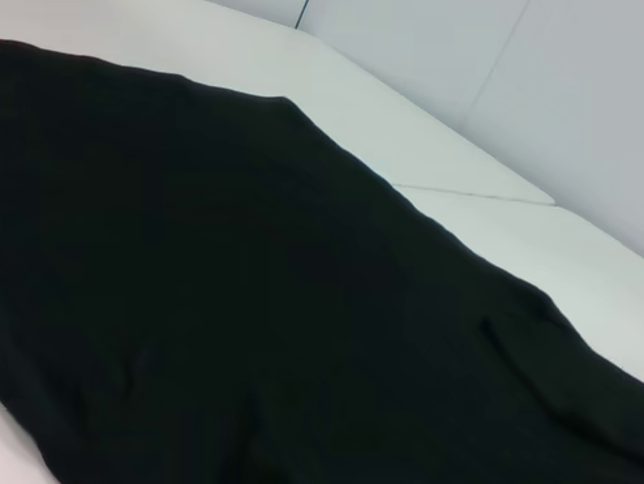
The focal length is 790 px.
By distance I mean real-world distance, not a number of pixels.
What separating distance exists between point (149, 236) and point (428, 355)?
18.6 cm

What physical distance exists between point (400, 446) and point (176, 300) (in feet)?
0.456

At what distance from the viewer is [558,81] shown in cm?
109.5

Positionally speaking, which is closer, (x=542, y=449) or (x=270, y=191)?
(x=542, y=449)

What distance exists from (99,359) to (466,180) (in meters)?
0.677

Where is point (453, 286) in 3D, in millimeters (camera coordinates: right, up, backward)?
(101, -34, -615)

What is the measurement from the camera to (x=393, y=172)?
848mm

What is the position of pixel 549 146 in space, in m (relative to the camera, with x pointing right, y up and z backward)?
(0.316, 0.133, -1.107)

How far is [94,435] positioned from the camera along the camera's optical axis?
0.314m

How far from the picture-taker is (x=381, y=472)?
1.221ft

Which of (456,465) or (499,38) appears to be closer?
(456,465)

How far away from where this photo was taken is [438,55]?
122.7cm

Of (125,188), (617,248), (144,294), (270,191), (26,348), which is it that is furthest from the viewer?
(617,248)

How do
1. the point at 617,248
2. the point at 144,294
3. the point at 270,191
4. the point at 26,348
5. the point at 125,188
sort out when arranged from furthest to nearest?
the point at 617,248
the point at 270,191
the point at 125,188
the point at 144,294
the point at 26,348

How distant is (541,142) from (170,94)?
1.924 feet

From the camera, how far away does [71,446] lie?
1.001 feet

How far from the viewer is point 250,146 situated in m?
0.703

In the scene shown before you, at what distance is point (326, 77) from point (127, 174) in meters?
0.632

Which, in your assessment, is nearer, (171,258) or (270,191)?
(171,258)

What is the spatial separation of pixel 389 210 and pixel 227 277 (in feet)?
0.882

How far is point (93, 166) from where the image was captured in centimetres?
52.8

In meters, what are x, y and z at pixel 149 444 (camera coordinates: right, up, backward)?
(-0.069, -0.081, -0.322)

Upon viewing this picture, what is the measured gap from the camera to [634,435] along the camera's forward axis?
1.700 ft
